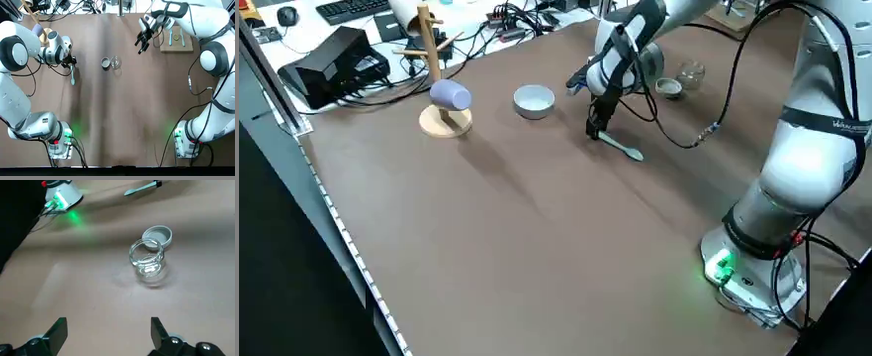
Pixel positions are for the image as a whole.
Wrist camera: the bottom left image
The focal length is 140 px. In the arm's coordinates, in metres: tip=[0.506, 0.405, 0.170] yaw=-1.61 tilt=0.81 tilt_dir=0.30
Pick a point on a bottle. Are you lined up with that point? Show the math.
Bottle: pixel (147, 262)
Where the gripper would land, going straight down: (142, 343)
Gap right in the picture ≈ 0.038 m
Gap up in the picture ≈ 0.166 m
Picture right, in the arm's axes = (cos(yaw), sin(yaw)) = (cos(-1.61), sin(-1.61)) = (-0.039, -0.999)
Picture up, in the arm's axes = (-sin(yaw), cos(yaw)) = (0.999, -0.039)
Move = gap right · picture right + gap up · picture up = 0.038 · (-0.039, -0.999) + 0.166 · (0.999, -0.039) = (0.164, -0.044) m
Goal = tip + move = (0.506, 0.405) + (0.164, -0.044) = (0.670, 0.361) m
Distance to move = √(0.164² + (-0.044)²) = 0.170 m
Lined up (within 0.02 m)? 0.170 ≥ 0.02, so no
